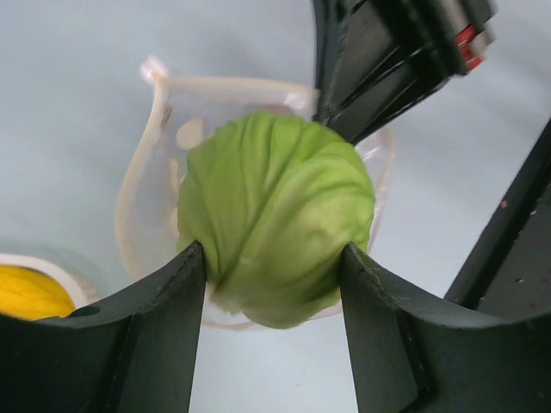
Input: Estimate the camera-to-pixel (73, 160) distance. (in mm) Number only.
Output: 390
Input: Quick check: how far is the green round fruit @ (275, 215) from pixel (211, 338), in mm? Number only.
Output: 307
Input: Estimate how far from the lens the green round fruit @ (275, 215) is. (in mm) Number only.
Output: 126
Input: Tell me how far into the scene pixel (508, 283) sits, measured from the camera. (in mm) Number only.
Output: 415
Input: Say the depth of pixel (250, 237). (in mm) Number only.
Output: 126
